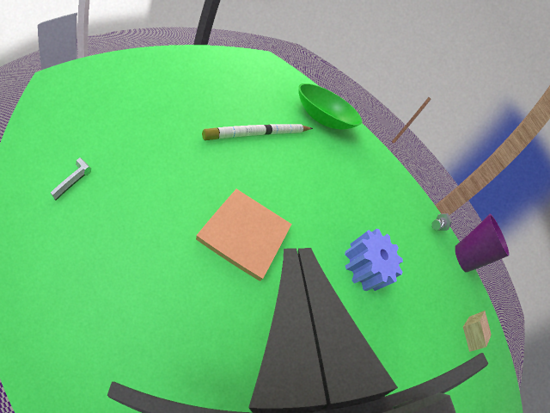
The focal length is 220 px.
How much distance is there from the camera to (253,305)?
0.405 feet

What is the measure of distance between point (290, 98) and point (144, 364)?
14.11 inches

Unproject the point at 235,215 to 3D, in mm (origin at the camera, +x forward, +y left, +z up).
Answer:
(148, 28, -6)

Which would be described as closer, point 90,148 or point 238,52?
point 90,148

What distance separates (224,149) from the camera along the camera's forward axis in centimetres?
19.2

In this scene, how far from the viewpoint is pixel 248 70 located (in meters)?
0.332

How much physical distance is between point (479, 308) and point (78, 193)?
1.693 feet

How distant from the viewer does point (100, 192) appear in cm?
12.2

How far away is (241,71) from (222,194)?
270 mm

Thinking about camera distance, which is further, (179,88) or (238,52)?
(238,52)

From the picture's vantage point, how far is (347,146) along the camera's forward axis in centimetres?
28.5

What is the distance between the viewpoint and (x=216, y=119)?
214 mm

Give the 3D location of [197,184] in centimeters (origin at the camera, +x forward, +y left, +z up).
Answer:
(15.9, 6.0, 1.7)

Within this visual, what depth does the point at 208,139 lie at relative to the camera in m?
0.187

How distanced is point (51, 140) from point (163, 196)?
0.481ft

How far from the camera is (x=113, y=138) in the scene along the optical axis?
5.93 inches

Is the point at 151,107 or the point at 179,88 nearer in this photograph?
the point at 151,107

